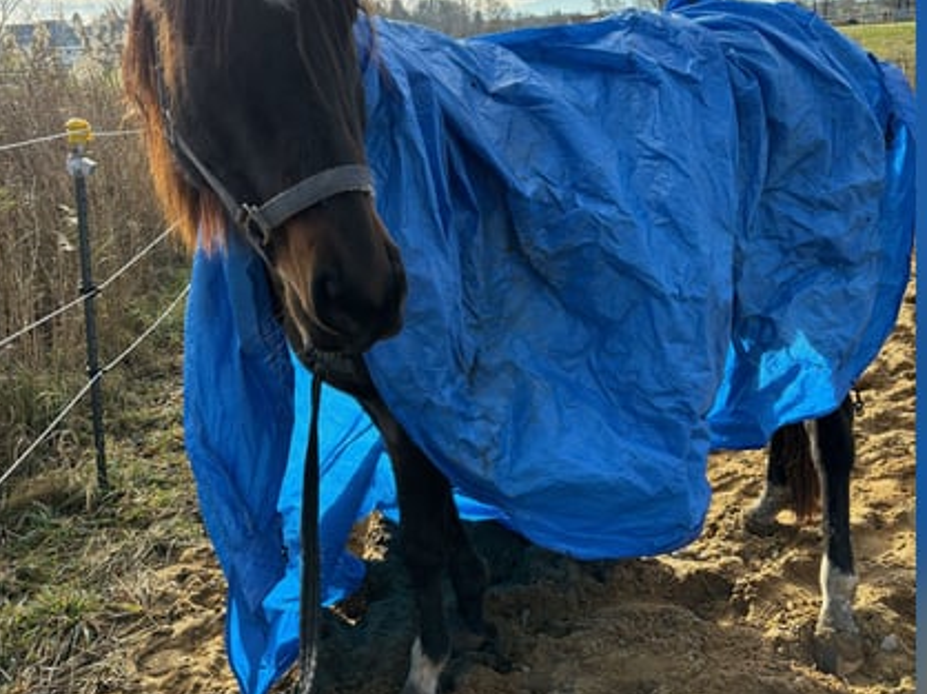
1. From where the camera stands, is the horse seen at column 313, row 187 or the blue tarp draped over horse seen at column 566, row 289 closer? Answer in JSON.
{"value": "horse"}
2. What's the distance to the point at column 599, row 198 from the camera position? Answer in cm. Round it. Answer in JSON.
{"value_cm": 212}
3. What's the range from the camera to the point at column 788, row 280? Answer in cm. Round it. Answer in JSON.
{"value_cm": 255}
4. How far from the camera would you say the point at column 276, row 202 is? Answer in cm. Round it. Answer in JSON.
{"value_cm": 162}
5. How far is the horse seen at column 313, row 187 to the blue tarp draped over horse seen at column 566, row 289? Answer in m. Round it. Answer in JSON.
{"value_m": 0.74}
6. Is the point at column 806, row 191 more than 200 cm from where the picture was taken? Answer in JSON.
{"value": true}
